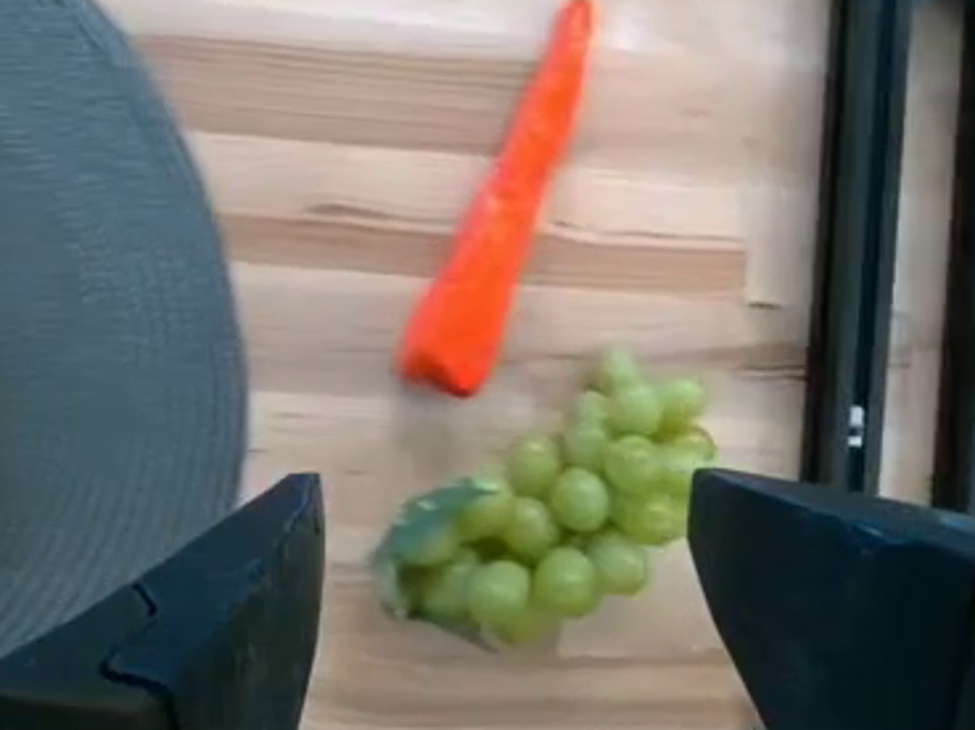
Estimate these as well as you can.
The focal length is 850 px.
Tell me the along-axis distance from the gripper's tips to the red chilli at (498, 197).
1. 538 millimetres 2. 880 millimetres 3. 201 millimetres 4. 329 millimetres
3
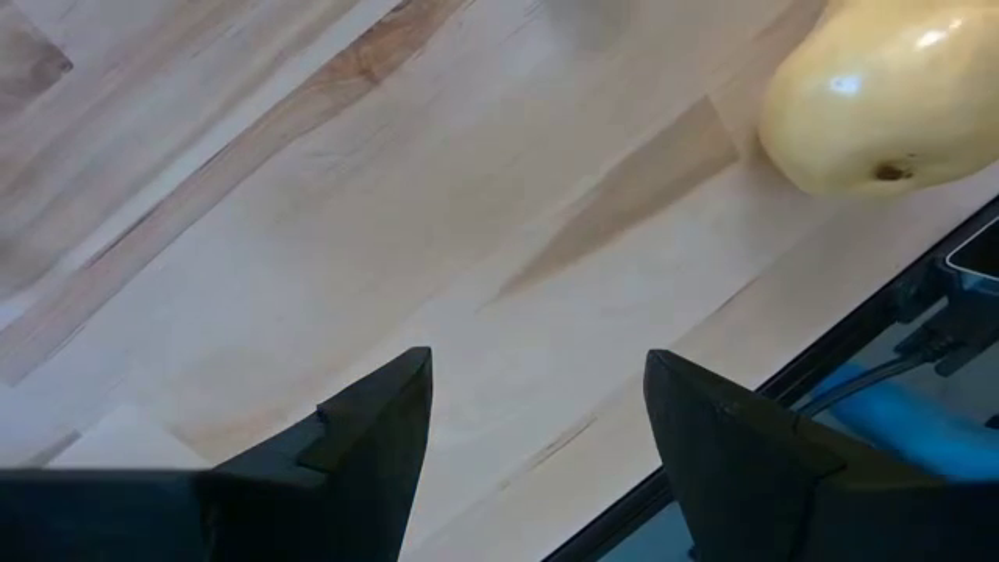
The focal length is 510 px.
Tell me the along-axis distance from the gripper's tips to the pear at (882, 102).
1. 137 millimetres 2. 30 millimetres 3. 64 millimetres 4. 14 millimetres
3
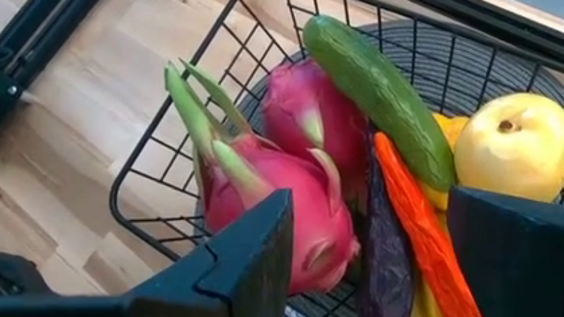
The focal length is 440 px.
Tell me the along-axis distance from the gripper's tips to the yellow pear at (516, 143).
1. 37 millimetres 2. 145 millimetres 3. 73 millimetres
2
